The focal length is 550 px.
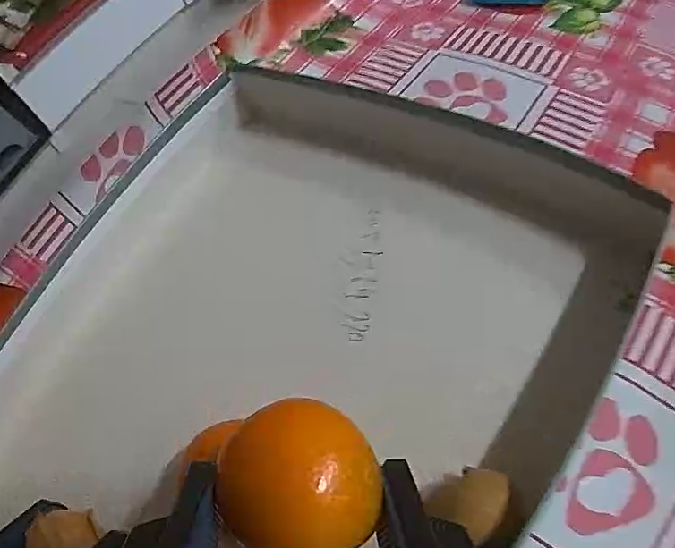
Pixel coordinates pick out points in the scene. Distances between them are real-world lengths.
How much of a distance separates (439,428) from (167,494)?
0.326 feet

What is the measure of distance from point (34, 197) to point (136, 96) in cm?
39.0

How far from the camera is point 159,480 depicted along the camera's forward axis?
18.4 cm

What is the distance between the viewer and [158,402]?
0.666 feet

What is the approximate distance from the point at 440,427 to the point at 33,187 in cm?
142.3

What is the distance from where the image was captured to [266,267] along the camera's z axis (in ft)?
0.73

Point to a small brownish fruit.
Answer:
(474, 503)

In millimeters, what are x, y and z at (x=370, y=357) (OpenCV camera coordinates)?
(11, 29, 190)

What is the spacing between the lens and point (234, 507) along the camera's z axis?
9.8 centimetres

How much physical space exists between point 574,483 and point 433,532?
88 millimetres

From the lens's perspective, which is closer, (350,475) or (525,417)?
(350,475)

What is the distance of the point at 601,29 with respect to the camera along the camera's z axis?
25.9 centimetres

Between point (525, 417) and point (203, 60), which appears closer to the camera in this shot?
point (525, 417)

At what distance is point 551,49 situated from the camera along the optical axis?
0.26 m

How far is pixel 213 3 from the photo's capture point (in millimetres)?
1517

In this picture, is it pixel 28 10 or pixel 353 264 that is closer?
pixel 353 264

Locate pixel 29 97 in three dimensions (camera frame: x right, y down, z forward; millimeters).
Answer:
(-776, -479, 1210)

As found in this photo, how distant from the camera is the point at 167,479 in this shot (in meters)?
0.18
